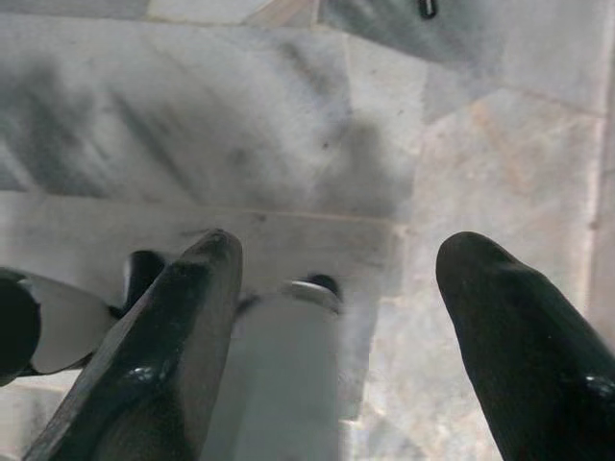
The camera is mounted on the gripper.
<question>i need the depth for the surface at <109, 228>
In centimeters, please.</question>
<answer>66.3</answer>
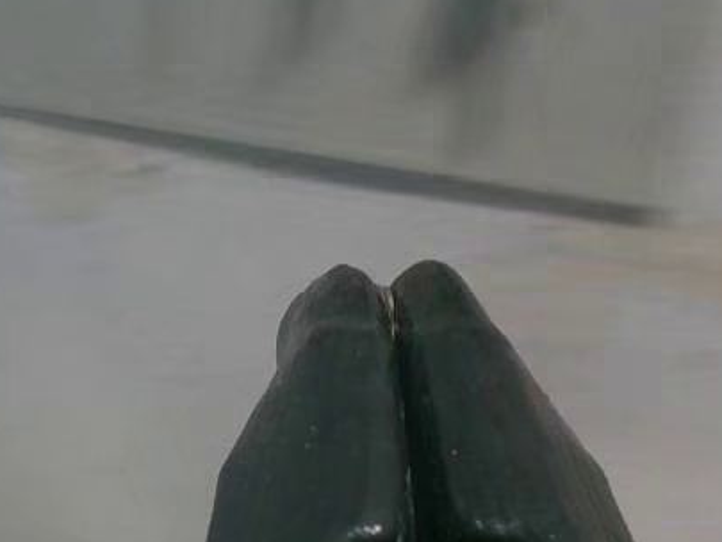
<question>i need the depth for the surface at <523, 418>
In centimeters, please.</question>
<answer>6.7</answer>
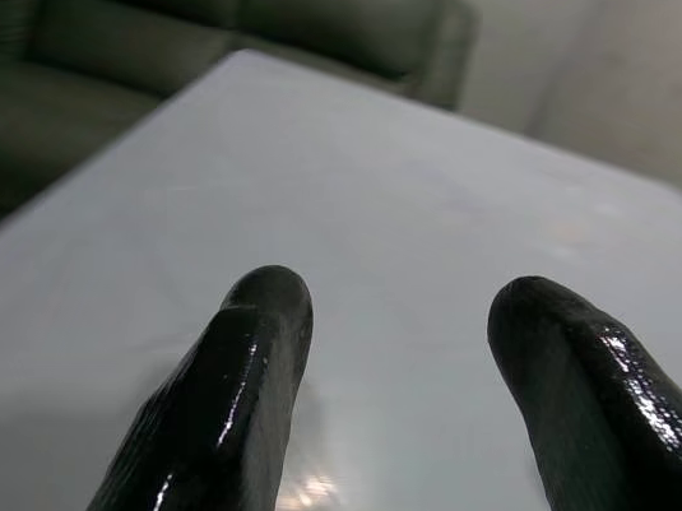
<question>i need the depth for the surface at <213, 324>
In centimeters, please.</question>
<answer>7.6</answer>
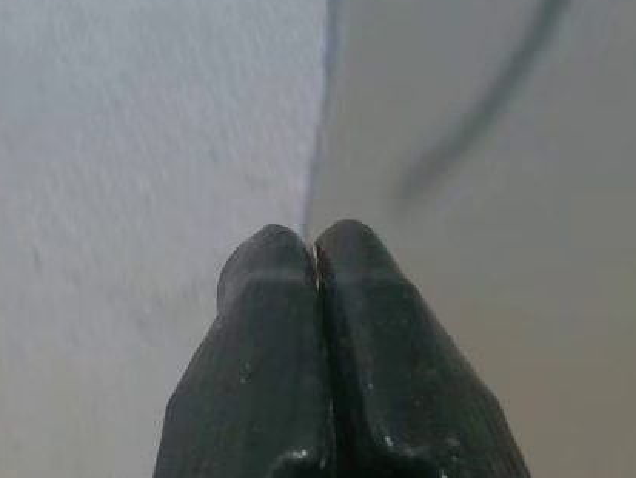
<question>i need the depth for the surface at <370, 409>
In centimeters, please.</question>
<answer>6.2</answer>
